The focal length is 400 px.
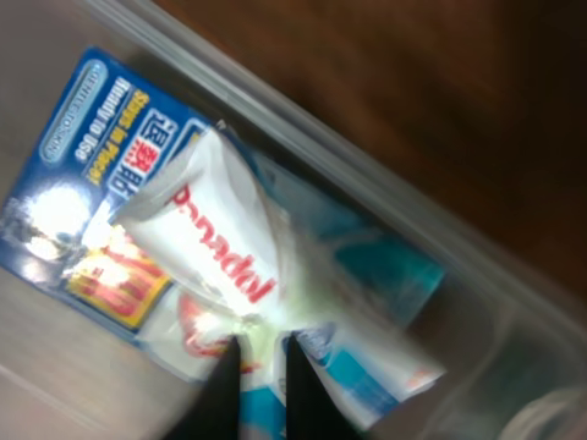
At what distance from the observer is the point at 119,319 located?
0.170m

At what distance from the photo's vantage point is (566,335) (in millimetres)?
211

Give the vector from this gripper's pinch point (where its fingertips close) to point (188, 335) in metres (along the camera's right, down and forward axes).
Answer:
(-0.039, 0.017, 0.078)

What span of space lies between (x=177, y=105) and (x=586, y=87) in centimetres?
18.2

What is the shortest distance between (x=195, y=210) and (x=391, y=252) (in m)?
0.087

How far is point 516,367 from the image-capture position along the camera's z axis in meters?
0.213

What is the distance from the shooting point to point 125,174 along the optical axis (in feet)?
0.516

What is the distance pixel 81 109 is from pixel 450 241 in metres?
0.177

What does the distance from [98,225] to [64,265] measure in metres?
0.025

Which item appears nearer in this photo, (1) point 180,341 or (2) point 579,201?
(1) point 180,341

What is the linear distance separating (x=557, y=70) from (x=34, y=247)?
0.802 ft

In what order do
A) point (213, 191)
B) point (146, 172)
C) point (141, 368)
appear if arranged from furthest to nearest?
point (141, 368), point (146, 172), point (213, 191)

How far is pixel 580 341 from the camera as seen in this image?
212 mm

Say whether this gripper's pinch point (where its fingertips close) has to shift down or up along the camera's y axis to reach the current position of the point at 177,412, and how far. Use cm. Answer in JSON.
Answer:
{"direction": "down", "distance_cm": 7.0}

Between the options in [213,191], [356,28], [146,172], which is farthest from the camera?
[356,28]

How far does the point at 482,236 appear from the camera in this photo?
200mm

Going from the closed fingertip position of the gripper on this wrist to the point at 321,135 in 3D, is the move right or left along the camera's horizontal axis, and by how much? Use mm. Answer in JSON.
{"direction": "right", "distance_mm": 20}

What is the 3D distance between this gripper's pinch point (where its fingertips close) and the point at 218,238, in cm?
4.4

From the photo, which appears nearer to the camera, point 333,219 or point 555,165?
point 333,219

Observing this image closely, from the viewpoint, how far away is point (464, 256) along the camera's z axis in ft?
0.661

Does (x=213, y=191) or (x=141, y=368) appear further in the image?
(x=141, y=368)

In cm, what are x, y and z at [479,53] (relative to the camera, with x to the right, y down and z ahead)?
(8.4, -7.5, 18.4)

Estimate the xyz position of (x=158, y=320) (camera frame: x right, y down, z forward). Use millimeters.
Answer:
(-60, 45, 172)

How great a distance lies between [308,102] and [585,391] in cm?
20.5

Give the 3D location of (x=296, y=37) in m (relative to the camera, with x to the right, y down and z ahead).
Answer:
(0.001, -0.083, 0.180)

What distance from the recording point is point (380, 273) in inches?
6.70

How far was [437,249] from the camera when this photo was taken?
200 mm
